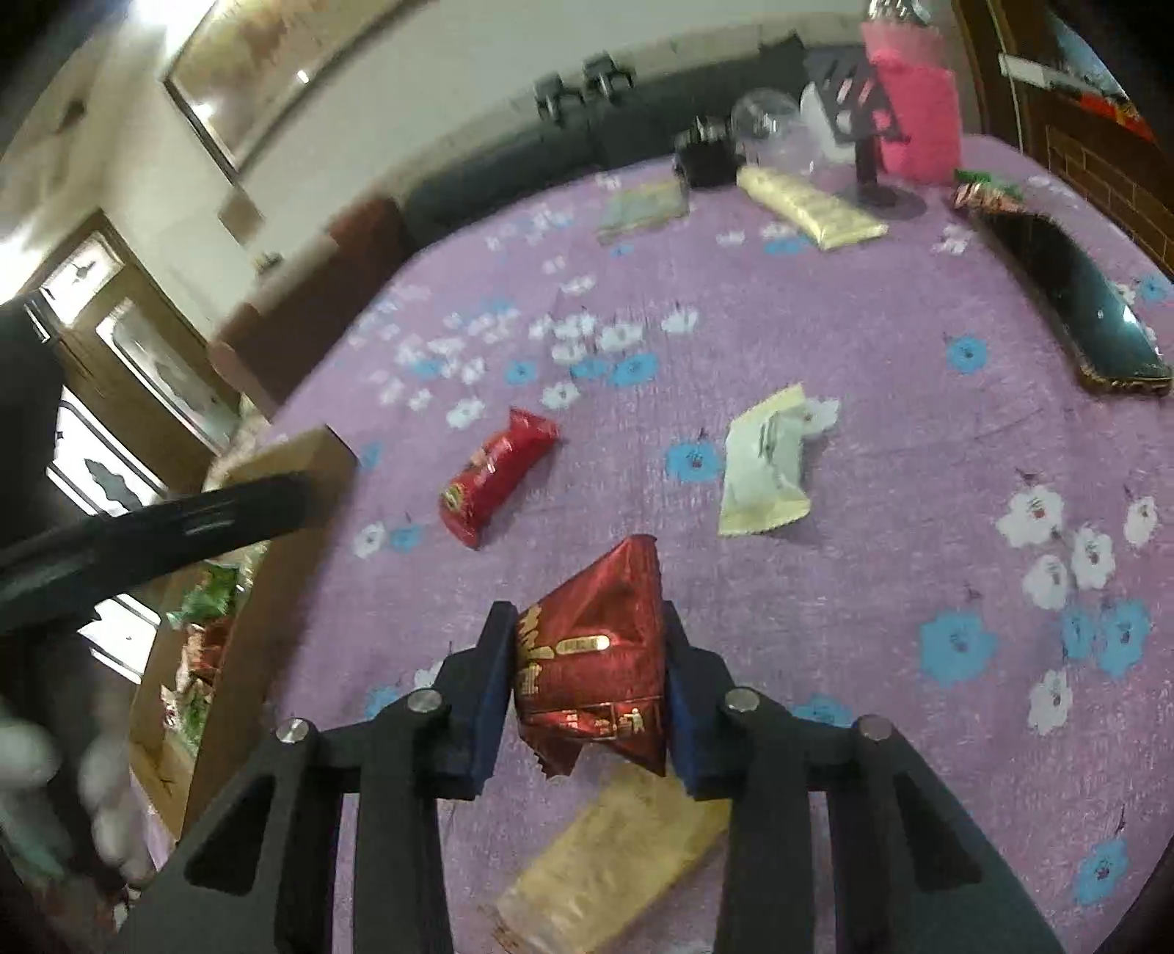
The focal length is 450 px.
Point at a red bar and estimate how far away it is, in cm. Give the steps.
Pixel: (496, 478)
Edge pixels: (450, 531), (539, 415)
Size in pixels = sqrt((539 - 450)^2 + (531 - 415)^2) = 146 px
True size: about 6.6 cm
Depth = focal length * true size / size in pixels = 450 * 6.6 / 146 = 20.3 cm
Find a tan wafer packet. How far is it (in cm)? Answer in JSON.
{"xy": [617, 859], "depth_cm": 9.0}
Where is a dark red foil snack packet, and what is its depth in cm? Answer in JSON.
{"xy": [599, 661], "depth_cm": 9.1}
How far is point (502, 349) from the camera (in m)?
0.290
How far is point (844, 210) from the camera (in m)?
0.211
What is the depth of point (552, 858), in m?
0.097
